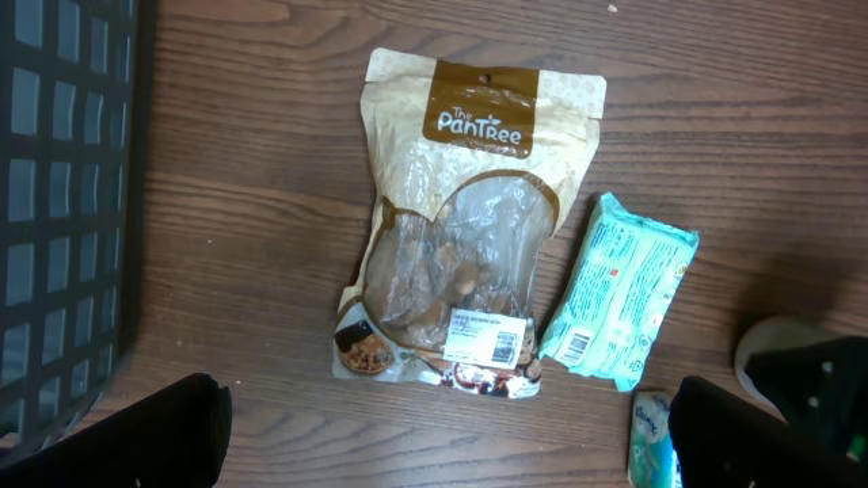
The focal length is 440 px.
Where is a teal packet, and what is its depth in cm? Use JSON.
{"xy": [638, 251], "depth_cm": 29.2}
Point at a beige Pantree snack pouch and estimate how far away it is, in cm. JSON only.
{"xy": [483, 133], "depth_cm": 28.0}
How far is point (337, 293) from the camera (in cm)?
31.9
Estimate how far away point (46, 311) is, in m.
0.206
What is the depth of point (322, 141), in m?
0.306
